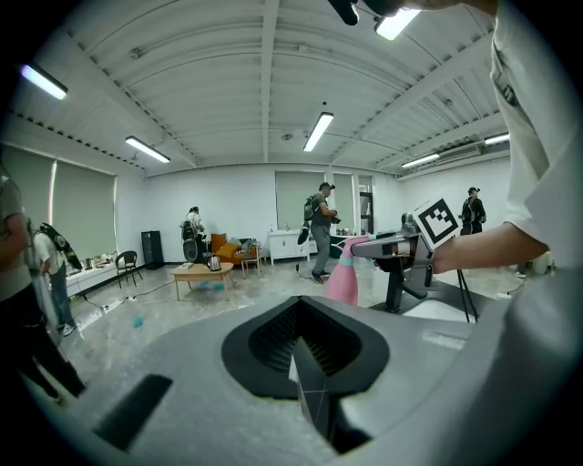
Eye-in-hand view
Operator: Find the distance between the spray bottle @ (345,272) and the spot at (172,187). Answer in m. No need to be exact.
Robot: 4.8 metres
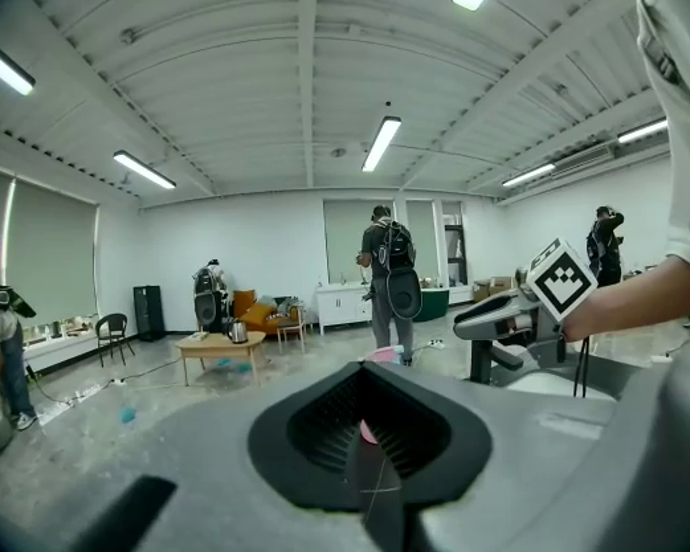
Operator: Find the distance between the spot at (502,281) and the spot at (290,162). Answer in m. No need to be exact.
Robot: 4.6 metres
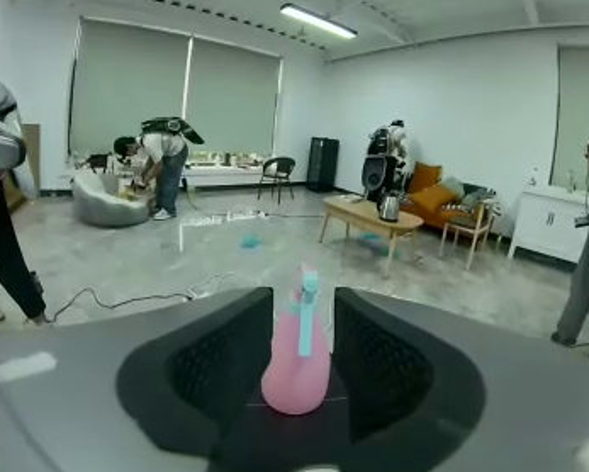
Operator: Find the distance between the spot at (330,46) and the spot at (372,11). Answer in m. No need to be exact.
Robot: 1.9 metres
